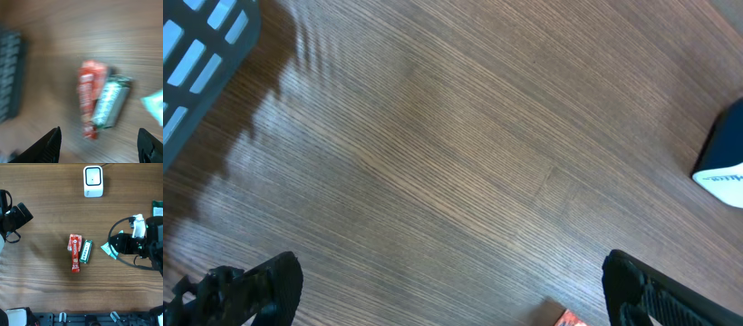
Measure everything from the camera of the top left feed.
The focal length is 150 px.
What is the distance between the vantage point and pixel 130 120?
26.2 cm

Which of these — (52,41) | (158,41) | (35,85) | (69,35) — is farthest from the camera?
(35,85)

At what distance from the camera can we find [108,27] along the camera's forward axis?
32.5 centimetres

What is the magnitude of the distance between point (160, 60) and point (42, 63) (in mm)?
374

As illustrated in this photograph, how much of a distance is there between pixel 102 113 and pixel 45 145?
213 mm

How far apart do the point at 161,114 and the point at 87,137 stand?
183mm

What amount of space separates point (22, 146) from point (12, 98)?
171 mm

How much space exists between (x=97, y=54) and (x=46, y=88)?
212mm

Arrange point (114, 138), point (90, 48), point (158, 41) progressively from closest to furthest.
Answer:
point (158, 41) → point (114, 138) → point (90, 48)

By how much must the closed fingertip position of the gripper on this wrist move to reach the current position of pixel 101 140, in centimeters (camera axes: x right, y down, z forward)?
(3.0, 8.9, 20.7)

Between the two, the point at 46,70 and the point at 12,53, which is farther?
the point at 12,53

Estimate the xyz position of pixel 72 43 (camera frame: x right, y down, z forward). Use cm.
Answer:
(-2.3, -10.3, 40.6)

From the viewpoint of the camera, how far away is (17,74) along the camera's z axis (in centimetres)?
56.4

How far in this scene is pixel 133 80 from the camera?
26.6cm

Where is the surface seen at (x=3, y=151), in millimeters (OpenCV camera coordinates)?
(-310, 284, 629)

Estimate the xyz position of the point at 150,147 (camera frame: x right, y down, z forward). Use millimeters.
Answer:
(34, 33, 68)

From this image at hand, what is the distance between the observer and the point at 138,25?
27.3 cm

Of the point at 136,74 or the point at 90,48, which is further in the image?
the point at 90,48

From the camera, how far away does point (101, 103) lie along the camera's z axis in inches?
11.04

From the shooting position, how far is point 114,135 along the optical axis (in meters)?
0.28

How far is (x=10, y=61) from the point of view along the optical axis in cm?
54.5

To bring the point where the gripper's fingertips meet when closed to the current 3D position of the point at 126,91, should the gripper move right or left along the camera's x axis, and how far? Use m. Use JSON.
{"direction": "right", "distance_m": 0.073}

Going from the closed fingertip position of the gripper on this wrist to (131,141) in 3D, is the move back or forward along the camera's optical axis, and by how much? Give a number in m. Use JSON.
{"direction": "forward", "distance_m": 0.161}

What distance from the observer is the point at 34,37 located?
1.863 ft

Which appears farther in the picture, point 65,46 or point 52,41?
point 52,41

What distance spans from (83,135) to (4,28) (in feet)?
1.47

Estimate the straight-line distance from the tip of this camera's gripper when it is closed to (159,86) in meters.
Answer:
0.18
